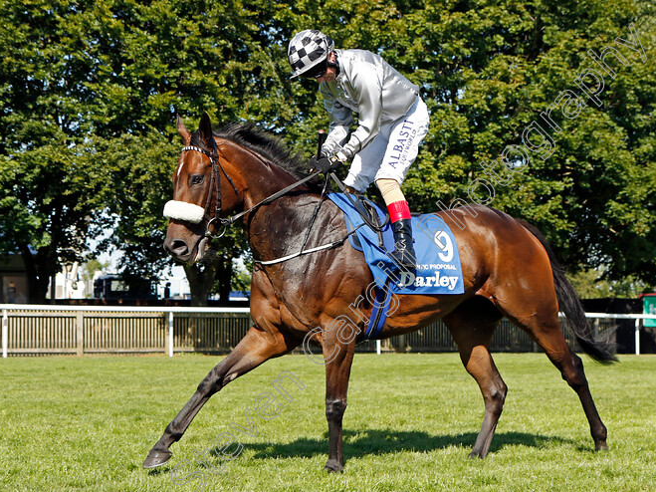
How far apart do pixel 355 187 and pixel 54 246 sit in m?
20.6

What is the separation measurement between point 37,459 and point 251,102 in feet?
54.4

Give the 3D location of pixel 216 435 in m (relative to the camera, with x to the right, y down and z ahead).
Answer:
(-1.06, 1.81, 7.01)

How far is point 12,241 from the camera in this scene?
21461 millimetres

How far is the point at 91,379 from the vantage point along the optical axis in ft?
42.5

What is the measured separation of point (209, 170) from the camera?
5.38 meters

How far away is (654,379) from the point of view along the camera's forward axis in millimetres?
14018

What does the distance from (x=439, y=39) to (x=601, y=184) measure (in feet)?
22.6

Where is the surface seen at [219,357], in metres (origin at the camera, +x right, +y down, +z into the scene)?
(-2.97, 3.03, 20.12)

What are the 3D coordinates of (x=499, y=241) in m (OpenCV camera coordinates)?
(1.52, -0.04, 6.58)

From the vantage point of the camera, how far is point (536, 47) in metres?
23.7

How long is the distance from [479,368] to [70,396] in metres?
6.21

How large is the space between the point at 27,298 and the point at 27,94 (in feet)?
30.2

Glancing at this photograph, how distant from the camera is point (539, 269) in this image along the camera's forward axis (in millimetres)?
6724

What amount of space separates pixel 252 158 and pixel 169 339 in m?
15.6

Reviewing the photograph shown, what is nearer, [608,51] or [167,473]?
[167,473]

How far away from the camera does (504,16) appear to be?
2161 cm

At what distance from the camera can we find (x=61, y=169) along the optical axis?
21.0 m

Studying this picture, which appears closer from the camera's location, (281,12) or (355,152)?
(355,152)

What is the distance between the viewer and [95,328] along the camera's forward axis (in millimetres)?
20138

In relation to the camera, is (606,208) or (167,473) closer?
(167,473)
